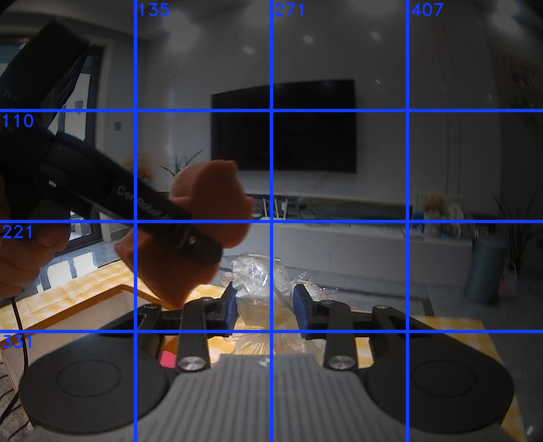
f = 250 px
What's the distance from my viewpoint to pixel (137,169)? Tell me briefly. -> The depth is 2.39 m.
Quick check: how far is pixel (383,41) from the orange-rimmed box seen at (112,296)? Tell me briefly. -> I get 2.18 m.
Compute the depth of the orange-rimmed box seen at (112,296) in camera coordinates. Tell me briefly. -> Maybe 0.41 m.
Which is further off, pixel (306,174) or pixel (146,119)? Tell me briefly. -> Pixel (146,119), I'd say.
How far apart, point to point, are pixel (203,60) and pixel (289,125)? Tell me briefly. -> Close to 1.22 m.
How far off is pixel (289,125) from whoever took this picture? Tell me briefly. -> Roughly 1.77 m.
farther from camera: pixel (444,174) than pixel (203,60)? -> No
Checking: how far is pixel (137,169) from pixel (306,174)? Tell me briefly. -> roughly 1.75 m
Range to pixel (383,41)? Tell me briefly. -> 1.39 m from the camera.
